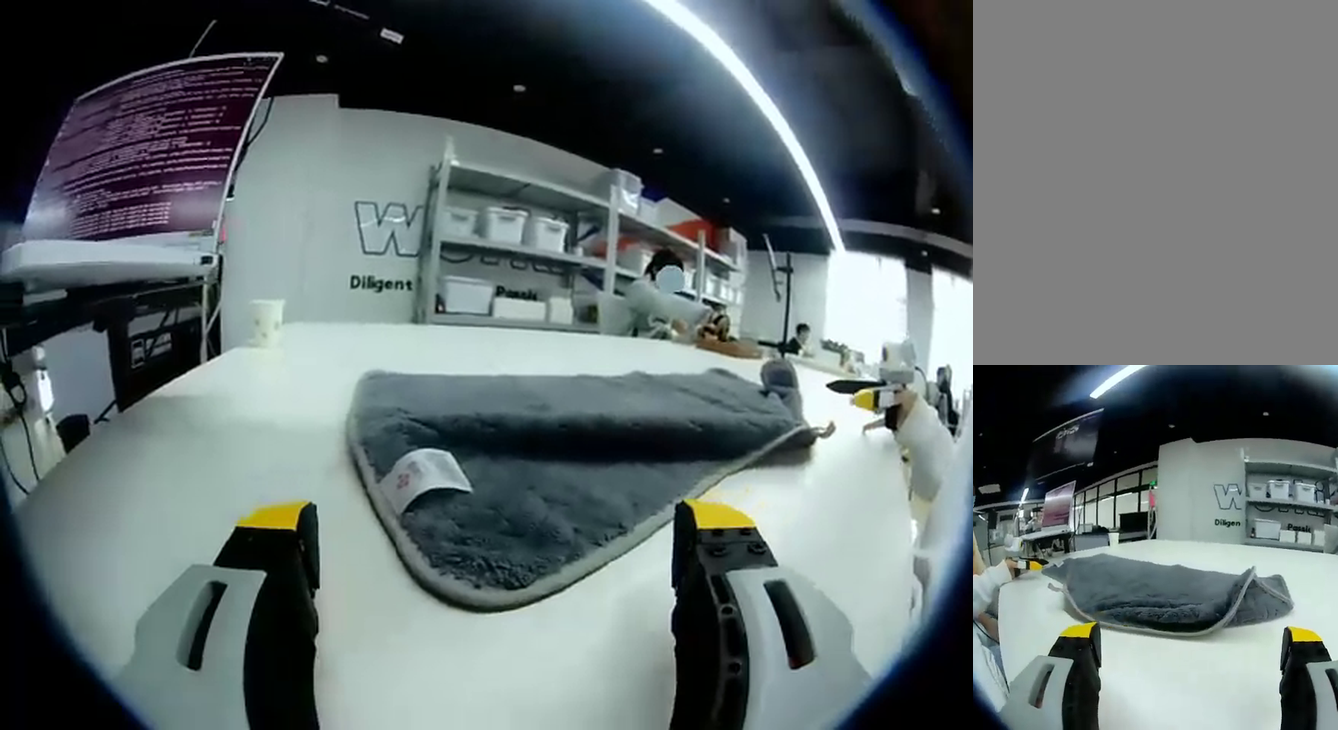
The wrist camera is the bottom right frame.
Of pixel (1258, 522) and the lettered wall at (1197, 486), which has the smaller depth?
pixel (1258, 522)

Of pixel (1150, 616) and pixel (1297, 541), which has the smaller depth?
pixel (1150, 616)

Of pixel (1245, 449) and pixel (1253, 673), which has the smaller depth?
pixel (1253, 673)

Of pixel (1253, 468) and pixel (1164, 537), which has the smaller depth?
pixel (1253, 468)

